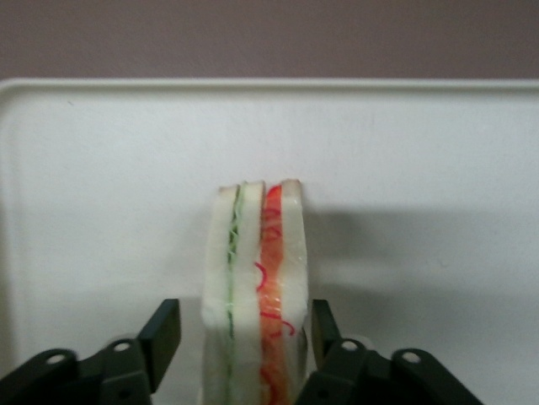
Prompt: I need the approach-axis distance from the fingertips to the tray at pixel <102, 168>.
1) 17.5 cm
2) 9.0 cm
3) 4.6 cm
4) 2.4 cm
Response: 3

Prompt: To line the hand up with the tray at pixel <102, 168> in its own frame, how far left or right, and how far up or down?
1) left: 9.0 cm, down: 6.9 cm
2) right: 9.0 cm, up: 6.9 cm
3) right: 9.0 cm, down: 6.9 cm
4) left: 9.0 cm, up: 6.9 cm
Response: 4

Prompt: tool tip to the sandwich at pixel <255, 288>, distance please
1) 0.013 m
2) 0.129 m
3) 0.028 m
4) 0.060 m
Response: 3

